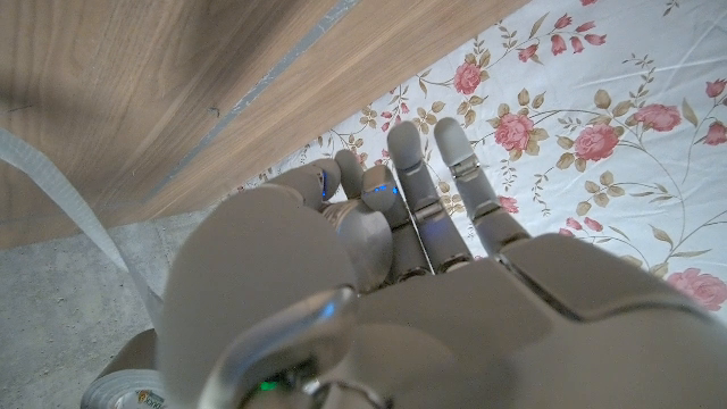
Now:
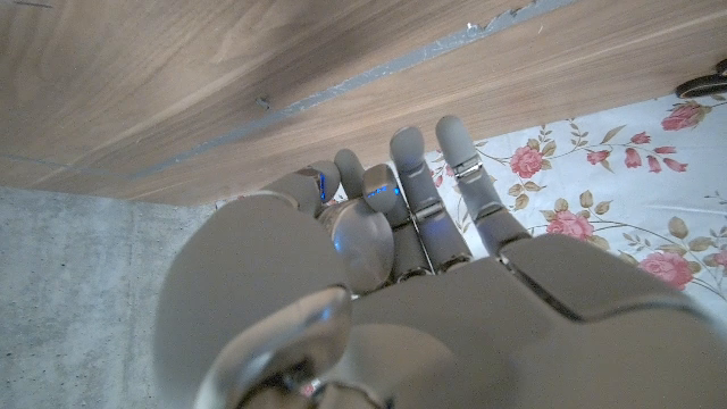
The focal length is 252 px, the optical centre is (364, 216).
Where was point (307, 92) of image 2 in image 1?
[244, 90]
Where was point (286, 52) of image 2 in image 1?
[210, 70]
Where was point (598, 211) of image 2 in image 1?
[534, 106]
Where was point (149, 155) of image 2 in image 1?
[147, 180]
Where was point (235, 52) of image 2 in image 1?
[172, 85]
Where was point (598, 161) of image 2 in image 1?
[528, 58]
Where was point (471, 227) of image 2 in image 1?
[432, 155]
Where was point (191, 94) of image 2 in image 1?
[155, 125]
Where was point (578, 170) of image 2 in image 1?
[513, 72]
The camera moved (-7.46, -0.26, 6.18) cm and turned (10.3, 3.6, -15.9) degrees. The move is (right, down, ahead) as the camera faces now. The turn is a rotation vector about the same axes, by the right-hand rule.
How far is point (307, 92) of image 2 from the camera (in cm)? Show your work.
Same point in image 1: (244, 90)
Lens distortion: small, but non-square pixels can throw off triangulation
Depth ≈ 28.3 cm
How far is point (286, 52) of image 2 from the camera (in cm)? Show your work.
Same point in image 1: (210, 70)
Lens distortion: small, but non-square pixels can throw off triangulation
Depth ≈ 22.5 cm
